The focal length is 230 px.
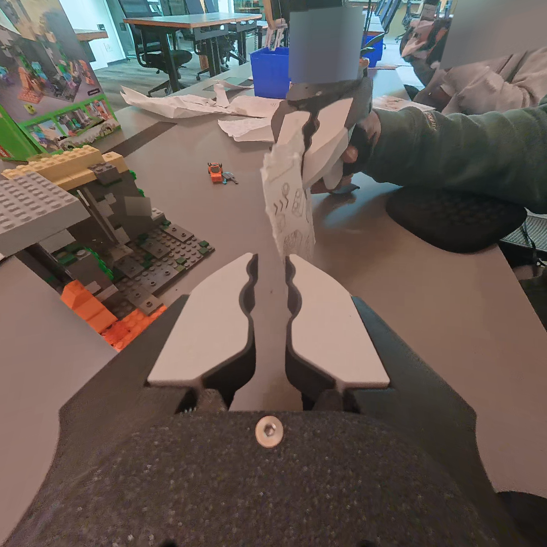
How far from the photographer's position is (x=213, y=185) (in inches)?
13.70

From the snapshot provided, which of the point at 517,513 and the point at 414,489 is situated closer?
the point at 414,489

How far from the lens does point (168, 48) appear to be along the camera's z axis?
7.962 ft

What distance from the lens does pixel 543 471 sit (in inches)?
5.45

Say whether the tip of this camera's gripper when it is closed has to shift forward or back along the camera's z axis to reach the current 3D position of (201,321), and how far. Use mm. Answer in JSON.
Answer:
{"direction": "back", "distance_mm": 63}

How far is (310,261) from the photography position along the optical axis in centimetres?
18.1

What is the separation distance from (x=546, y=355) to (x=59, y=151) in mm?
663

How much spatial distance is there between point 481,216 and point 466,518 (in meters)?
0.339

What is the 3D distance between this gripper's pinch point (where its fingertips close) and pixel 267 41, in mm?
1084

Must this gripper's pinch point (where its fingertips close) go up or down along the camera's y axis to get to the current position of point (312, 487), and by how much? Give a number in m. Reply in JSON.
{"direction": "down", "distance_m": 0.048}

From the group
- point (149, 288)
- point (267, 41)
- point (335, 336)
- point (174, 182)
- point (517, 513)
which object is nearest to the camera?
point (335, 336)

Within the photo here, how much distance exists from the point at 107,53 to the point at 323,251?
21.284ft

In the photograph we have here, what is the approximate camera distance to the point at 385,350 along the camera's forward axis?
0.072 meters

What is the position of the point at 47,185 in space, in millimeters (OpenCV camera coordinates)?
(-154, -60, 156)

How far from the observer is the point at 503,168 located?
26.4cm

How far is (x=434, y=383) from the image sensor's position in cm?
6.3

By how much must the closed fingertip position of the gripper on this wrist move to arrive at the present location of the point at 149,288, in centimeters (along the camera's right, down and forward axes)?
(-11.4, 2.3, 7.0)

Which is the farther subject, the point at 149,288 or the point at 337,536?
the point at 149,288

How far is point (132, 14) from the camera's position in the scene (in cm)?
254.0

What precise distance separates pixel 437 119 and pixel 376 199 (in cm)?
10.9

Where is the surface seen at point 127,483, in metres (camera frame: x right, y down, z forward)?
(-0.026, 0.038, 0.041)

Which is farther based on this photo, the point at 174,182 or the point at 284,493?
the point at 174,182

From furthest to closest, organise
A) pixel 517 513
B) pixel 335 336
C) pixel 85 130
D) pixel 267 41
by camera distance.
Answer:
pixel 267 41
pixel 85 130
pixel 517 513
pixel 335 336

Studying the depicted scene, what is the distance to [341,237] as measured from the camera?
10.87 inches

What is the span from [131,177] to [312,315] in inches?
9.31

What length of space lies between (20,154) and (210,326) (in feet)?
1.725

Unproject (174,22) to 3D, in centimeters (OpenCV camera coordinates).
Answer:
(-93.8, -238.1, 218.1)
